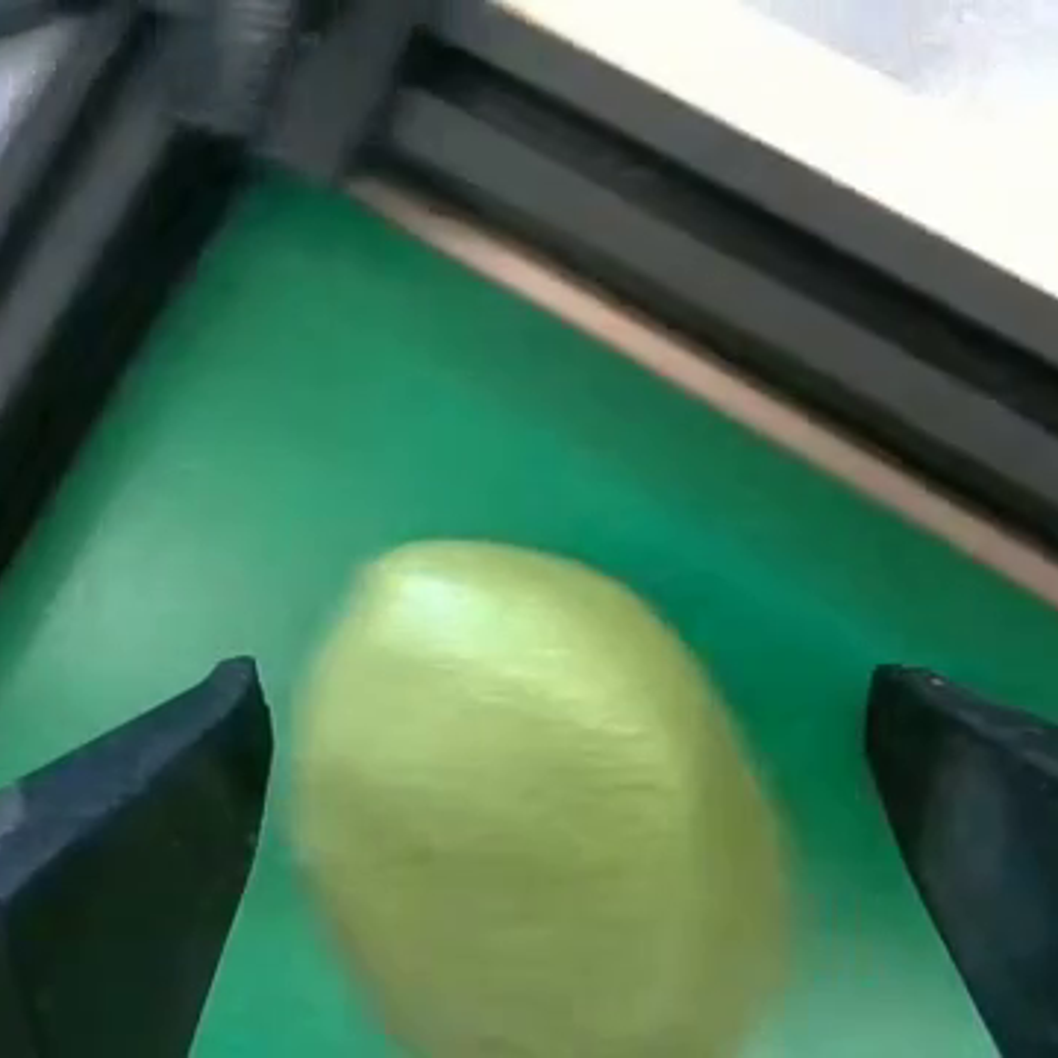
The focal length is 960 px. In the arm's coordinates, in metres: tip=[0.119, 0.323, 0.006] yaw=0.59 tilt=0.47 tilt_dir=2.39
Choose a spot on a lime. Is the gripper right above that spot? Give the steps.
Lime: at (524, 792)
Where the gripper would land: (575, 704)
Offset right in the picture ≈ -0.004 m
Offset up in the picture ≈ -0.006 m
Picture right, in the arm's axes = (cos(yaw), sin(yaw)) = (cos(0.59), sin(0.59)) = (0.831, 0.556)
Picture up, in the arm's axes = (-sin(yaw), cos(yaw)) = (-0.556, 0.831)
Move = offset right * picture right + offset up * picture up = -0.004 * (0.831, 0.556) + (-0.006) * (-0.556, 0.831) = (0.000, -0.007) m
Target = tip + move = (0.119, 0.323) + (0.000, -0.007) = (0.119, 0.316) m
Length of the move = sqrt(0.000^2 + (-0.007)^2) = 0.007 m
Lined up (within 0.02 m)? 0.007 < 0.02, so yes
